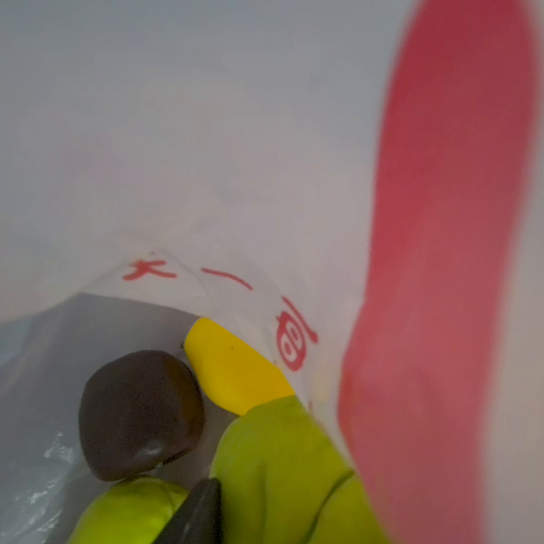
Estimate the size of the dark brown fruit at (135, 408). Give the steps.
True size ≈ 5.4 cm
Endpoints: (114, 360), (161, 465)
Size in the image = √((161 - 114)² + (465 - 360)²) = 115 px
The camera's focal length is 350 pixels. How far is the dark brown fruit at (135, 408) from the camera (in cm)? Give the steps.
Depth = focal length · true size / size in the image = 350 · 5.4 / 115 = 16.4 cm
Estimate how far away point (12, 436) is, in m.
0.196
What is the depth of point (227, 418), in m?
0.215
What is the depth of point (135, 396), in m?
0.168
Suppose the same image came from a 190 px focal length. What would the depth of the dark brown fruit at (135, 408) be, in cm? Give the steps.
Depth = focal length · true size / size in the image = 190 · 5.4 / 115 = 8.9 cm
